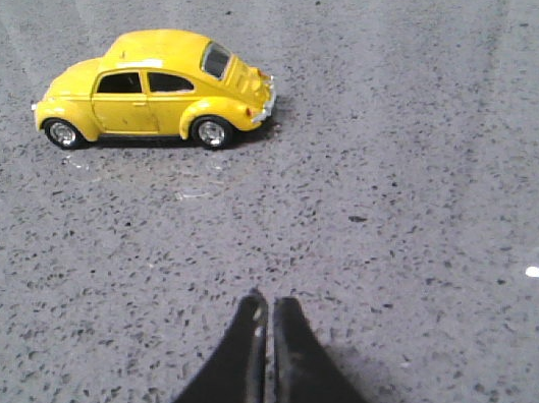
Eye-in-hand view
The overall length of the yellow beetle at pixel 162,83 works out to 101 millimeters.
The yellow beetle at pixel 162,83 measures 48 millimeters across.
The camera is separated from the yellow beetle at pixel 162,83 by 210 millimeters.
